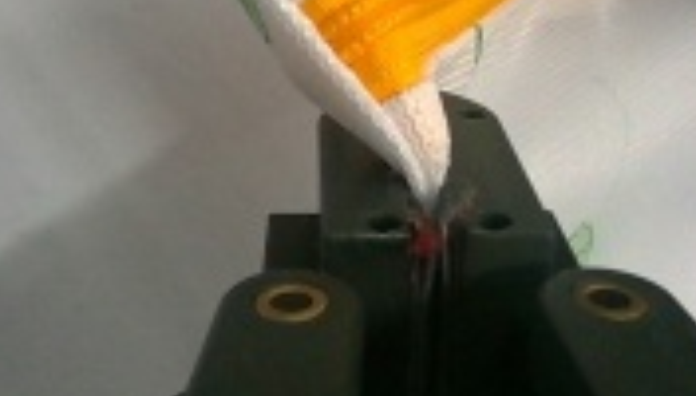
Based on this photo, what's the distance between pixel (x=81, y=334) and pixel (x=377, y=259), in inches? About 2.5 in, straight-line.
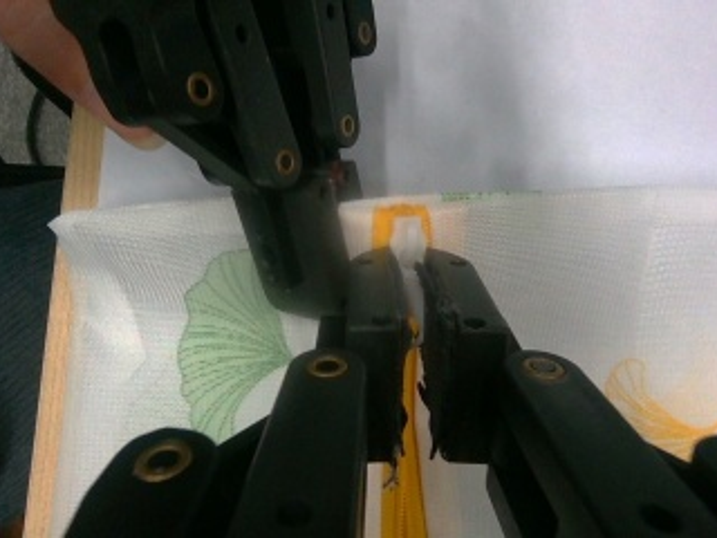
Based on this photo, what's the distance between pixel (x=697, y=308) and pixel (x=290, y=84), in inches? About 5.4 in, straight-line.
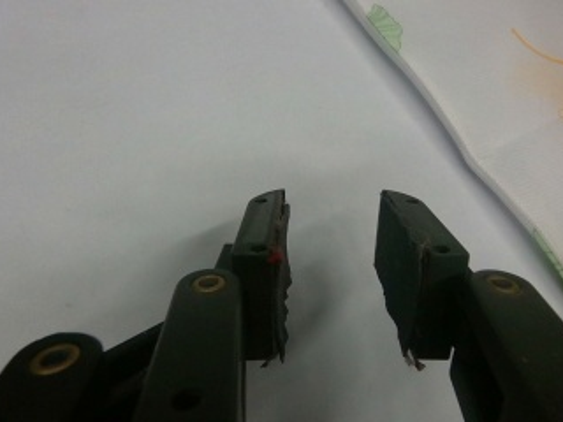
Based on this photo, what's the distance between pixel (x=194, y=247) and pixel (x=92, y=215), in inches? About 1.5 in, straight-line.
